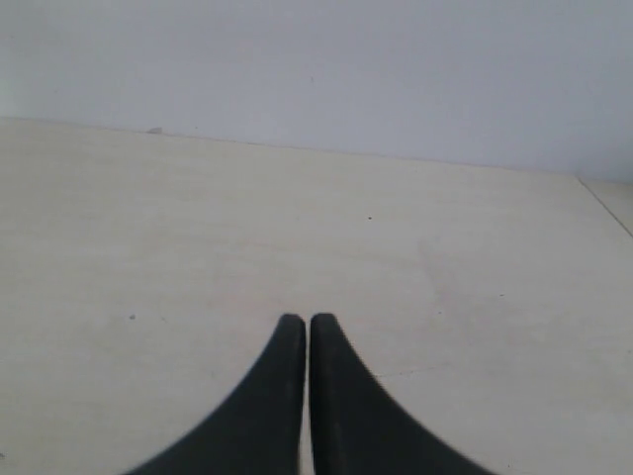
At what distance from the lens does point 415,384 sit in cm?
35.6

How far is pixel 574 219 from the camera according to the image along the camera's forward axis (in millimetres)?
600

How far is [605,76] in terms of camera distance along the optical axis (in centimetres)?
63.0

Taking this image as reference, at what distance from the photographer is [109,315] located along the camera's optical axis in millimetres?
383

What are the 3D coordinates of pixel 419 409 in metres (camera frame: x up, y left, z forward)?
(-0.132, -0.072, 0.338)

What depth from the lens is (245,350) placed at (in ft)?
1.20

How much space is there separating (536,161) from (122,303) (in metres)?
0.58

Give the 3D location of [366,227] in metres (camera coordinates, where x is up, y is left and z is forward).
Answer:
(-0.011, -0.057, 0.534)

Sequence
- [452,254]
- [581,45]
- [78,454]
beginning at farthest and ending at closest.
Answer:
[581,45], [452,254], [78,454]

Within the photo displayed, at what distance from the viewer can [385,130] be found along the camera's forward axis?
0.68 metres

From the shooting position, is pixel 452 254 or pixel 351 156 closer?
pixel 452 254

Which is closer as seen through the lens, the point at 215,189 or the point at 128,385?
the point at 128,385

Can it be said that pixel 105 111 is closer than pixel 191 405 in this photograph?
No

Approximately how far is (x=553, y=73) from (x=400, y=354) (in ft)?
1.48

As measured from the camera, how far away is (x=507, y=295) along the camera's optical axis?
0.46 metres

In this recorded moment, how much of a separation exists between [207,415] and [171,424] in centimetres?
2.2

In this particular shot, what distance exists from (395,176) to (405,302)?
0.26m

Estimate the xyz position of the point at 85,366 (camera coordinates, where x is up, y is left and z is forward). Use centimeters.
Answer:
(-10.3, 15.8, 34.0)

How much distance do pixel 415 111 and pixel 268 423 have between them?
0.63 m

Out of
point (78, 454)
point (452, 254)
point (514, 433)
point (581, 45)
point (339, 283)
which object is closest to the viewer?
point (78, 454)

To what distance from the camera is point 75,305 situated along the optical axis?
1.273 ft

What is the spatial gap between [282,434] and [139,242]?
0.43m

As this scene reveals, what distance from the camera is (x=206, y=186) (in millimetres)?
575
